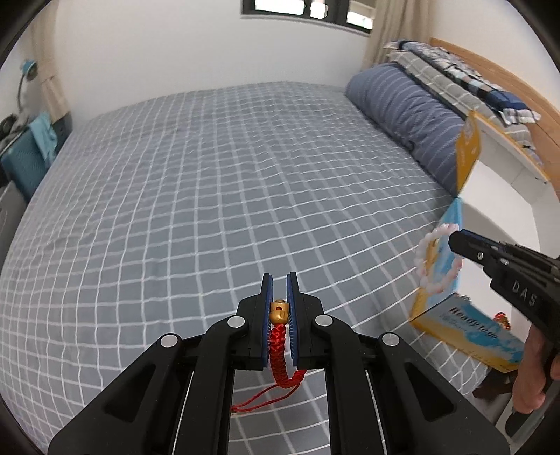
What's the range from the camera to the point at <339, 98>? Roughly is fine. Answer in a sentence. The camera is separated from the point at <339, 98> by 89 centimeters.
camera to the point at <139, 168> distance pls
Roughly is fine. Answer in a sentence. Measured from the camera, the point at <139, 168> is 51 centimeters away.
Can you tell if the point at <190, 92> is closer to the camera than the point at <323, 357>? no
Tell me the distance from the viewpoint to the point at <446, 222>. Roughly is fine. Answer in a sentence. The point at <446, 222> is at a depth of 32 centimeters.
Checking: how far is the point at <190, 92> from the point at <351, 209>? Roughly is fine. Answer in a sentence. The vector from the point at <190, 92> to the point at <351, 209> has a length of 92 centimeters.
how far is it the point at <323, 357> to the point at <446, 222>
Roughly is fine. Answer in a sentence. The actual distance between the point at <323, 357> and the point at <446, 222> is close to 41 centimeters.
From this vantage point, how far off is the point at <351, 209>? Roughly is fine. Answer in a sentence. The camera is separated from the point at <351, 209> by 44 centimeters.
Give me the depth of the point at <310, 68>. Roughly is fine. Answer in a sentence. In this image, the depth of the point at <310, 68> is roughly 88 centimeters.
